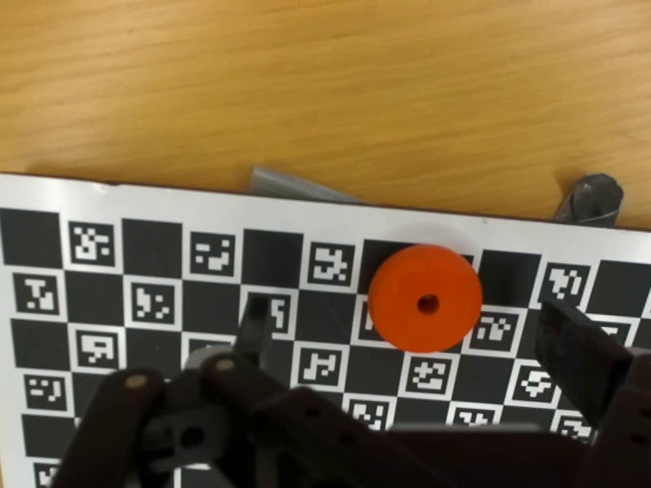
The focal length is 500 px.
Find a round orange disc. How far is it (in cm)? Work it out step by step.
Position in the image: (409, 285)
Opposite edges: (367, 298), (482, 298)
Size in pixels = 482 - 367 = 115 px
Actual size ≈ 3.7 cm
Depth = focal length * actual size / size in pixels = 500 * 3.7 / 115 = 16.1 cm
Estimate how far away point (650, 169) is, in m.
0.178
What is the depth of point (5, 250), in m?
0.166
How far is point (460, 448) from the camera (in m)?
0.091
